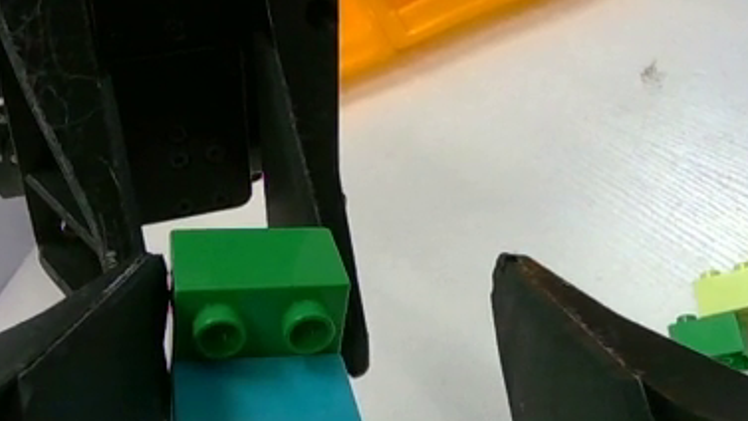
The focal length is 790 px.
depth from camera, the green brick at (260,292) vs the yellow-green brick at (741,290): closer
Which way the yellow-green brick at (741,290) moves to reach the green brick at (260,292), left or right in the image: left.
